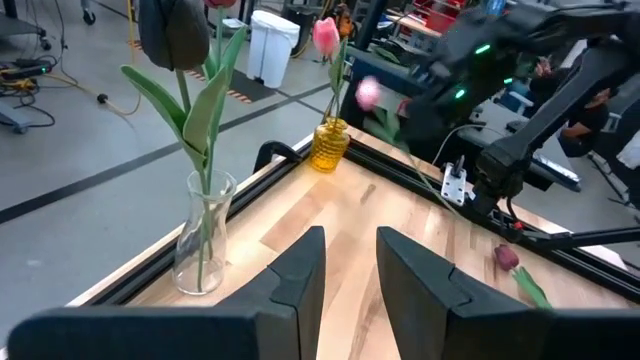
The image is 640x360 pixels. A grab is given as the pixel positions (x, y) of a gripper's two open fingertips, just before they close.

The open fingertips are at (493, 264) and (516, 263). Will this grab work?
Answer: Yes

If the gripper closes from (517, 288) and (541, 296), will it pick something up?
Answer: Yes

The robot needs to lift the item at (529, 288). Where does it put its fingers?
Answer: [[497, 271], [521, 264]]

